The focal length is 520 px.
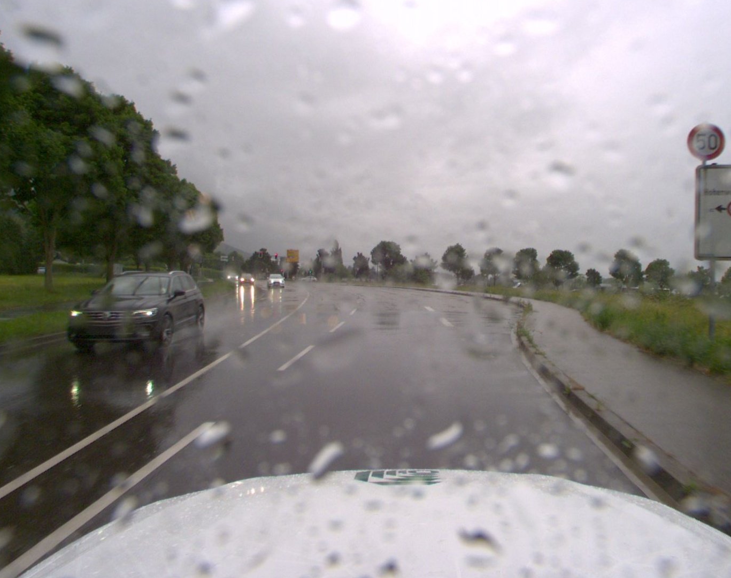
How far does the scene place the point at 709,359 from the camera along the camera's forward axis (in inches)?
270

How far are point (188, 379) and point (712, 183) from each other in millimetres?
8628

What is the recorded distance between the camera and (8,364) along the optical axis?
38.3ft

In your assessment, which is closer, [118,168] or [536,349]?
[536,349]

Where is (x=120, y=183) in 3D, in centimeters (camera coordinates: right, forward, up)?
(-1357, 2939, 581)

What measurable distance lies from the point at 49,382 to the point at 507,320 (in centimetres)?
2469

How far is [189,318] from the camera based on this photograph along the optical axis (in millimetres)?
12655

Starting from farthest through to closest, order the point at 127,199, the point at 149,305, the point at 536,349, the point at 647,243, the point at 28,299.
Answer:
the point at 127,199 → the point at 28,299 → the point at 149,305 → the point at 536,349 → the point at 647,243

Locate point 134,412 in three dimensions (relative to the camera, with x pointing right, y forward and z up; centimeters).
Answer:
(-260, 604, -137)

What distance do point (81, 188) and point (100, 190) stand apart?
1.75m

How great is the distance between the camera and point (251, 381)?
7.46m

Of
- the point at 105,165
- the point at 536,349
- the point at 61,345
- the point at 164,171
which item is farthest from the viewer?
the point at 164,171

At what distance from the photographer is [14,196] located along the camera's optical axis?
25857mm

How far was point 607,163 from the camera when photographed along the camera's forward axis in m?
8.59

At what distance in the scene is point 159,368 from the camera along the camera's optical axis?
11.5 m

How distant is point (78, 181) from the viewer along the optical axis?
30143mm

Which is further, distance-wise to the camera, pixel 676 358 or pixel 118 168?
pixel 118 168

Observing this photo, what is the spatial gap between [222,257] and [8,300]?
128 ft

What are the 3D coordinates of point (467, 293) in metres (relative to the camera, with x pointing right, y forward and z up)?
(8.74, 43.98, -0.35)

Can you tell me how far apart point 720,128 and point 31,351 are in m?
14.5

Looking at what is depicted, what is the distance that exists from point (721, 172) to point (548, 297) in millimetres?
23562

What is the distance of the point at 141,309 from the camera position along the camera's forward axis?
37.4ft

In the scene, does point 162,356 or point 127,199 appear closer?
point 162,356
